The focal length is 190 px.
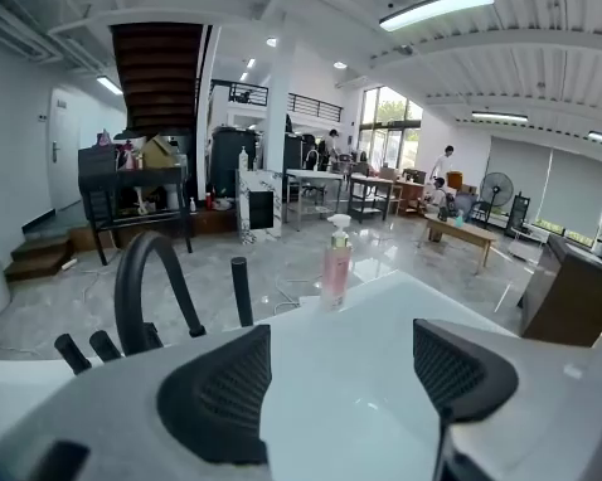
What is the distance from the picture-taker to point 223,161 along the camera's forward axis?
2298mm

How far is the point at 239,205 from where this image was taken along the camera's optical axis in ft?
6.57

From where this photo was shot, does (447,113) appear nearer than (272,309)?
No

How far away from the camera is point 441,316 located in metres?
0.49

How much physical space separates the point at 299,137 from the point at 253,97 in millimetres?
6043

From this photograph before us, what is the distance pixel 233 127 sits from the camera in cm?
219.2

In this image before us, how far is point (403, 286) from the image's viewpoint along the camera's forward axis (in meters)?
0.60

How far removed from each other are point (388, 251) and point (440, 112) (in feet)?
13.98

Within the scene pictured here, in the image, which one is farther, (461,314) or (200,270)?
(200,270)

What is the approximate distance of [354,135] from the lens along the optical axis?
5674 mm

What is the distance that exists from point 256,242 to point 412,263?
5.873 feet

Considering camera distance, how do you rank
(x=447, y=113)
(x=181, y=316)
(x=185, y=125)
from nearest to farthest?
(x=181, y=316) < (x=185, y=125) < (x=447, y=113)

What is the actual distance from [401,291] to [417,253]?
1.89m

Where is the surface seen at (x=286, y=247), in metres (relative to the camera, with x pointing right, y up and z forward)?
(-0.163, -0.077, 2.141)

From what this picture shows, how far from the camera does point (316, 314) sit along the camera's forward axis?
475 millimetres

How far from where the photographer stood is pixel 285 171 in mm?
2722

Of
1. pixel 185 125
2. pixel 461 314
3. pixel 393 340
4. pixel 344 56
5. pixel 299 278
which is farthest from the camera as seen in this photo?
pixel 185 125

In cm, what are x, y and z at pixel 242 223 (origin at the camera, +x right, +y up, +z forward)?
(-63.4, 18.0, 205.3)

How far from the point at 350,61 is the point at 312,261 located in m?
3.11

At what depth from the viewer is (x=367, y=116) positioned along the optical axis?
5.31 meters

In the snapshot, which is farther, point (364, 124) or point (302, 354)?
point (364, 124)

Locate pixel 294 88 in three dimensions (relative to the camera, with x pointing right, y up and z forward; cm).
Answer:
(-42.9, 516.6, 549.1)

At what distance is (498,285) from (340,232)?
2.27m
